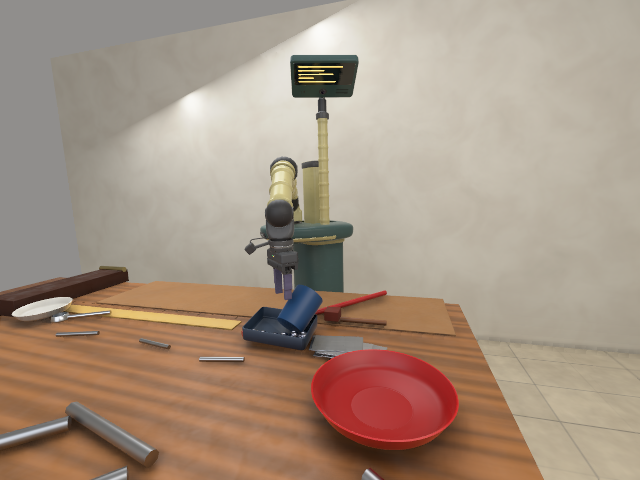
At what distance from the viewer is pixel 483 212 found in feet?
7.12

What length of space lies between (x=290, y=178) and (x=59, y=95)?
3.46 m

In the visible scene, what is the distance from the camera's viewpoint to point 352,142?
2.34m

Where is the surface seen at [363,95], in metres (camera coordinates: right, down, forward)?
(0.324, -1.075, 2.264)

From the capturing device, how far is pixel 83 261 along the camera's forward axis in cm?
326.3

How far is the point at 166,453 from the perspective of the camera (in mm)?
483

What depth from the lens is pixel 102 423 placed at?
0.52 metres

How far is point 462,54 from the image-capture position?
6.752ft

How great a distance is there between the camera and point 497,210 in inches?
84.40

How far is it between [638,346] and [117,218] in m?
4.39

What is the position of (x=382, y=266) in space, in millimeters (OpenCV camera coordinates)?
(497, 211, 2419)

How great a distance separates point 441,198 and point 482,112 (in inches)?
24.66

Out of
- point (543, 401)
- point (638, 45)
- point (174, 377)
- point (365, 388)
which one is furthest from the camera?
point (638, 45)

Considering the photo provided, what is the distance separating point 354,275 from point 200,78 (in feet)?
6.93

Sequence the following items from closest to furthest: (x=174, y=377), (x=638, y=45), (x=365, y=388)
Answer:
(x=365, y=388) < (x=174, y=377) < (x=638, y=45)

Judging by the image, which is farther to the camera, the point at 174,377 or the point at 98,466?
the point at 174,377

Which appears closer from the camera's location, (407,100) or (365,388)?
(365,388)

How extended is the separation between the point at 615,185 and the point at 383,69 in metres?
1.70

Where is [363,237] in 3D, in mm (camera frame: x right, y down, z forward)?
(346, -20, 2424)

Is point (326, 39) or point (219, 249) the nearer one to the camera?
point (326, 39)

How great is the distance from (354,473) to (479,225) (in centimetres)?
211.1

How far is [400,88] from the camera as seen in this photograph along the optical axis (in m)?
2.19

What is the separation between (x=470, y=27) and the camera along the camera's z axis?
2.02m
